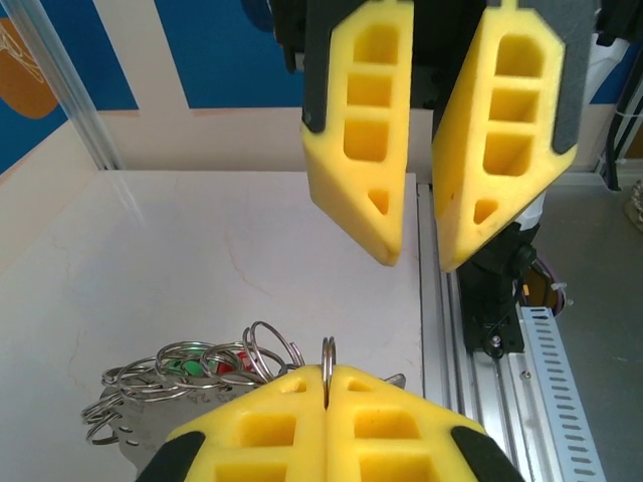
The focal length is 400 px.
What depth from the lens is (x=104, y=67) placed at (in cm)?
74.6

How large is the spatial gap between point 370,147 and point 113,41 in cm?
79.8

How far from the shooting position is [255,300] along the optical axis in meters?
0.585

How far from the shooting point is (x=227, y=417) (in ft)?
0.225

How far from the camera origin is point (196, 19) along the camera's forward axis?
2.167 ft

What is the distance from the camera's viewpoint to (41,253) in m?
0.700

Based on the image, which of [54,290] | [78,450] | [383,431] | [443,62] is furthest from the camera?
[54,290]

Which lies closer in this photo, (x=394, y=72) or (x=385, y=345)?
(x=394, y=72)

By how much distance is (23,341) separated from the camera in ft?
1.857

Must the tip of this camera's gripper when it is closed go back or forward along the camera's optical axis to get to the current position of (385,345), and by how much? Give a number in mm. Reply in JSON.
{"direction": "forward", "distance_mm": 420}

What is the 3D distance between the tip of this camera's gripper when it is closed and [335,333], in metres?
0.448

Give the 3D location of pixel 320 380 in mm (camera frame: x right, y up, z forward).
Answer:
(0, -29, 83)

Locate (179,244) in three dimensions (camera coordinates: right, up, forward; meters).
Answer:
(-0.249, -0.007, 0.687)

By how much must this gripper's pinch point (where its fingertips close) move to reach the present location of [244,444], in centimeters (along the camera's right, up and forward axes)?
(-1.5, -0.1, -2.4)

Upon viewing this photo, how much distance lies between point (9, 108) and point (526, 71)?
0.841 meters

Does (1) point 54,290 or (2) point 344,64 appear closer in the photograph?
(2) point 344,64

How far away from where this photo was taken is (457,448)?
59mm

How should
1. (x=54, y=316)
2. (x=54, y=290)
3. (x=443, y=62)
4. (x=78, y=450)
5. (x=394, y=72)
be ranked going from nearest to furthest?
(x=394, y=72)
(x=443, y=62)
(x=78, y=450)
(x=54, y=316)
(x=54, y=290)

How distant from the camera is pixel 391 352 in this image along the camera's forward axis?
505 mm

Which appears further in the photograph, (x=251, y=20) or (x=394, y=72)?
(x=251, y=20)

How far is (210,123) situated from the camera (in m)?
0.795

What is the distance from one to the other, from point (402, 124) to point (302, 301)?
1.633 ft

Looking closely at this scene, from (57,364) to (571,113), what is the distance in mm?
643

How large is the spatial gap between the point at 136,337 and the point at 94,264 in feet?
0.634

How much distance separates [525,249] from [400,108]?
1.349 ft

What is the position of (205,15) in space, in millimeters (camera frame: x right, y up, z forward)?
(-195, 376, 654)

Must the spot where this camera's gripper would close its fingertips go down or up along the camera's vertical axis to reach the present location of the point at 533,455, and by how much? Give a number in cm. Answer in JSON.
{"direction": "down", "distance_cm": 18.9}
